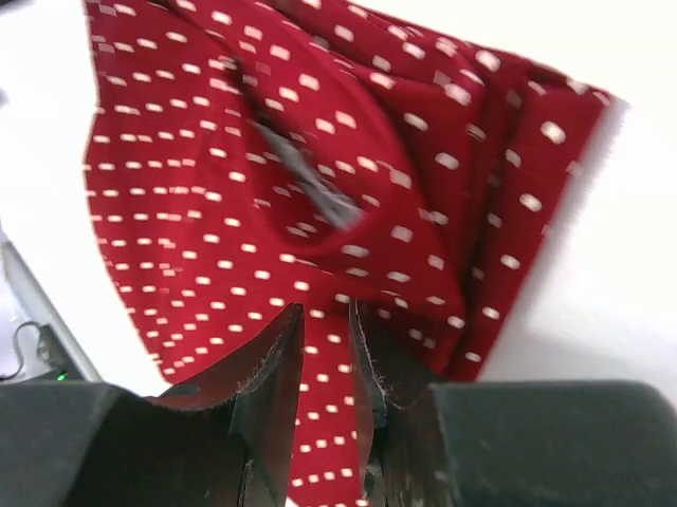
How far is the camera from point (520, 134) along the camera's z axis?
0.111 m

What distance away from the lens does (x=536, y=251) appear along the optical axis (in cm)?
11.5

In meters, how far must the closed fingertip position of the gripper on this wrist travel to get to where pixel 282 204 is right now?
0.041

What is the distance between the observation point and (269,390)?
89mm

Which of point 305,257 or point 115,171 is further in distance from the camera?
point 115,171

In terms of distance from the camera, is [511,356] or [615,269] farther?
[511,356]

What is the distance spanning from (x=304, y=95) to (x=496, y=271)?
8.2 cm

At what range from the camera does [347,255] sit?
132 millimetres

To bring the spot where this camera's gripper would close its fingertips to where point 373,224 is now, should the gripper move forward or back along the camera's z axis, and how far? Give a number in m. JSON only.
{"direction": "back", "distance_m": 0.023}

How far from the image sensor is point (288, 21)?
5.32 inches

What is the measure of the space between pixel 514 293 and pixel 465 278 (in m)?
0.015

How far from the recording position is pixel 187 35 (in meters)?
0.160

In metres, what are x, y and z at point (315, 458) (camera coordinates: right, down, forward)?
(-0.010, 0.081, 0.166)

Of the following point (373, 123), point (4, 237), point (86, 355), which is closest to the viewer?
point (373, 123)

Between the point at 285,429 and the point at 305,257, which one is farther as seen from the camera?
the point at 305,257

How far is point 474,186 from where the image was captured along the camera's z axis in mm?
120

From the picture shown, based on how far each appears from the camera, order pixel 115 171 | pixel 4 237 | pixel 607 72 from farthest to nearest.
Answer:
pixel 4 237 → pixel 115 171 → pixel 607 72

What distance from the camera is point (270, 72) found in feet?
0.466

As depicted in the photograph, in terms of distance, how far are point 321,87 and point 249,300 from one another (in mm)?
90

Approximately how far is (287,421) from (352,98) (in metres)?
0.096

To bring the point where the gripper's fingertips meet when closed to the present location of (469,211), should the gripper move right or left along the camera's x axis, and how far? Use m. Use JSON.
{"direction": "right", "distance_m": 0.043}

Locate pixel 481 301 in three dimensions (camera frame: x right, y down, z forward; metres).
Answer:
(0.043, 0.014, 0.127)

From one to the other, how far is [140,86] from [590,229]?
17.6 cm

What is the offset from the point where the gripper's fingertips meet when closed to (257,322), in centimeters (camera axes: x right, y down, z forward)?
(-3.0, 0.9, 2.9)

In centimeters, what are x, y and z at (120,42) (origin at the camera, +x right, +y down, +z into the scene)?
(-8.8, -8.6, 16.5)

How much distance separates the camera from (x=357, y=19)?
12.9 centimetres
